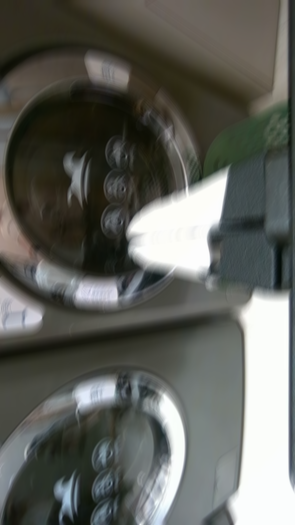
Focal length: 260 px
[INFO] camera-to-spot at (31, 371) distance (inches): 21.7
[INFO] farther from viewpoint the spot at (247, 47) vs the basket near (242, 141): spot at (247, 47)
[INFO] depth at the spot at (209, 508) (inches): 33.9
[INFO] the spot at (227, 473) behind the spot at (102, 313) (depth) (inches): 11.8
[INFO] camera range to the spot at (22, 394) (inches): 21.0
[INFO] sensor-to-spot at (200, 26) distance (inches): 28.0
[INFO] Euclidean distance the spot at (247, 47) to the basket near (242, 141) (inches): 14.2
